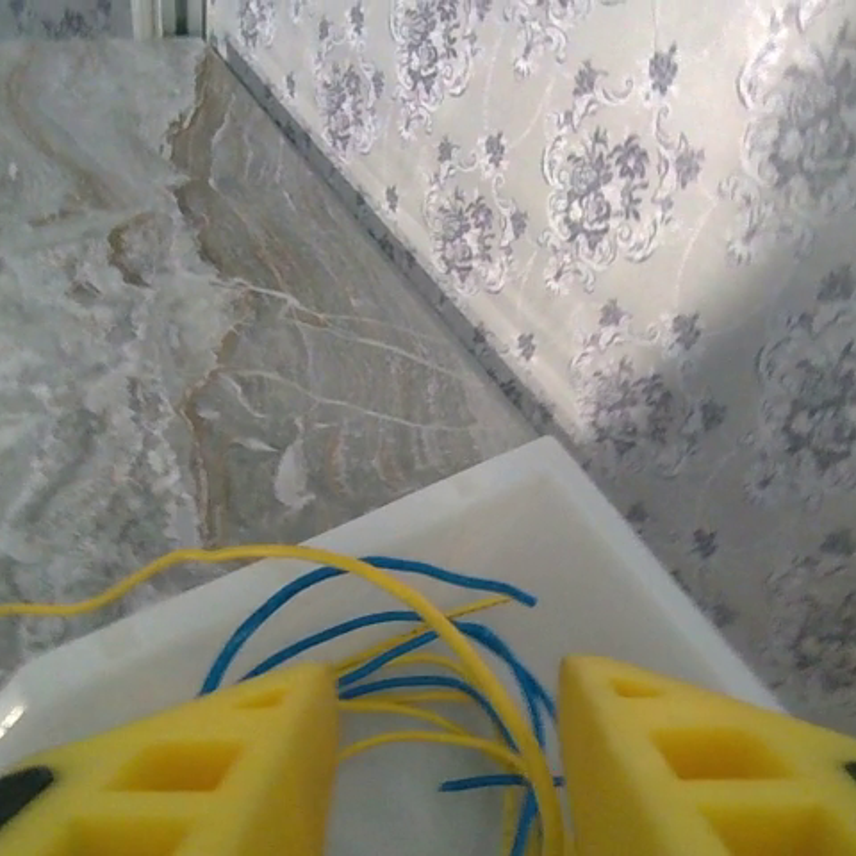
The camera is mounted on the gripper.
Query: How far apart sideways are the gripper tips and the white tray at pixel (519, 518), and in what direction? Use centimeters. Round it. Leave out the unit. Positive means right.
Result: 2
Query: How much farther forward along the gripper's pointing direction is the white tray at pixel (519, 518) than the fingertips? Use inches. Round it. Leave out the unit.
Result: 4
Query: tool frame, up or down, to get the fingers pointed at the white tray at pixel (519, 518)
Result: down
